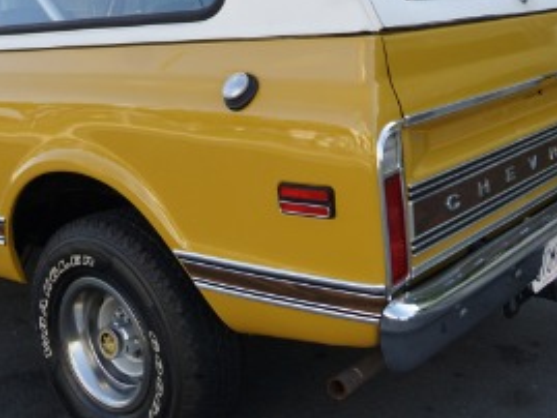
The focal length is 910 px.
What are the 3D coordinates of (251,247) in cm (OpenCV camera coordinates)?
(-8, 11, 260)

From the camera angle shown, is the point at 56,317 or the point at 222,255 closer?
the point at 222,255

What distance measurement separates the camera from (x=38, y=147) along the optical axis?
312 cm

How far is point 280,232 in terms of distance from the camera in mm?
2539

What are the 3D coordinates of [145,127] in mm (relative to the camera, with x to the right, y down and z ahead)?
(-410, -253, 2782)

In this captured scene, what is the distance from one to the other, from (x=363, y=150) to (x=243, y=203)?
43 cm

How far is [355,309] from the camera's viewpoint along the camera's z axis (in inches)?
96.8

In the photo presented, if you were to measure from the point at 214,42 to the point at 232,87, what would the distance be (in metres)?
0.22

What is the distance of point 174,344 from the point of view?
112 inches

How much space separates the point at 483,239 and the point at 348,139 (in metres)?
0.73

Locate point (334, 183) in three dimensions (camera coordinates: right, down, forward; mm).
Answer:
(147, -70, 2405)

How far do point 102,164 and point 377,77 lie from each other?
1008 mm

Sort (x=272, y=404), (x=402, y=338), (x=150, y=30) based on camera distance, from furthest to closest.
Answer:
(x=272, y=404), (x=150, y=30), (x=402, y=338)

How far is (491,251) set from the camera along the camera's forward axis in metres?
2.80

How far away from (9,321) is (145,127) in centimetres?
220

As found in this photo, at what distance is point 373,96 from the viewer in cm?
237

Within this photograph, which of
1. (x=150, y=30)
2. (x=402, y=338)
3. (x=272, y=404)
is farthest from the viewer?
(x=272, y=404)

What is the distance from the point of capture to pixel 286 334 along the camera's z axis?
267cm

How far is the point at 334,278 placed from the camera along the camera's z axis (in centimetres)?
247

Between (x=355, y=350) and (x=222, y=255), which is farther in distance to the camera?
(x=355, y=350)

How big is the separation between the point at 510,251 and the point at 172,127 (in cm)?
109

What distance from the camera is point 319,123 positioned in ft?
7.91
